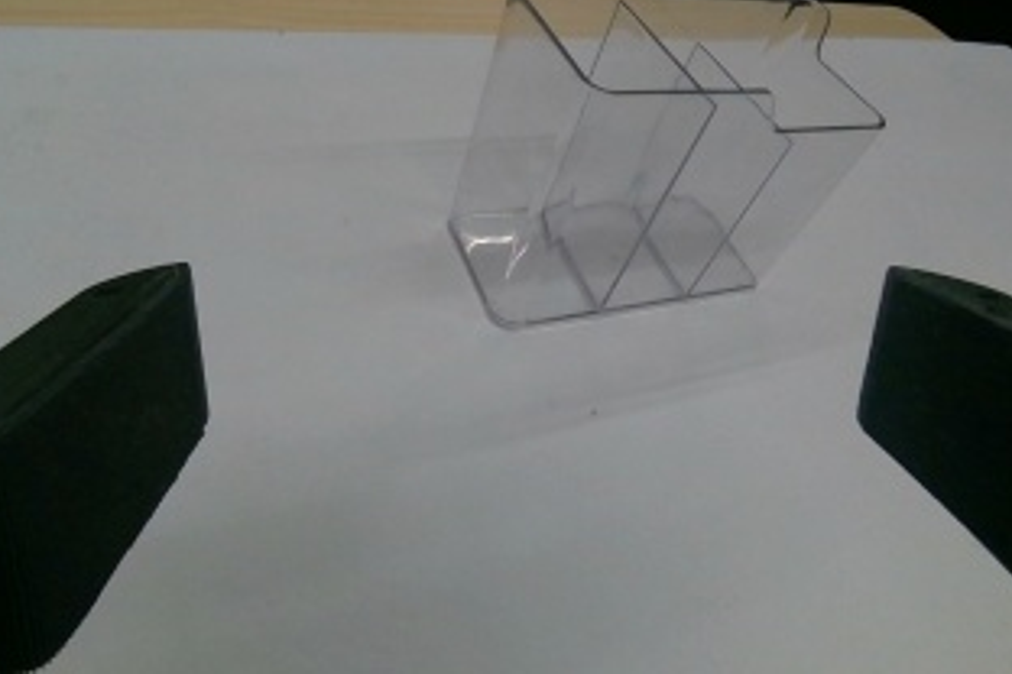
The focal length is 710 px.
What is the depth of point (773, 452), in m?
0.25
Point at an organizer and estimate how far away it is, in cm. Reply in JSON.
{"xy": [676, 131], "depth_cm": 20.3}
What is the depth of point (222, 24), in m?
0.37
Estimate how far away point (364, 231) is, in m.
0.27
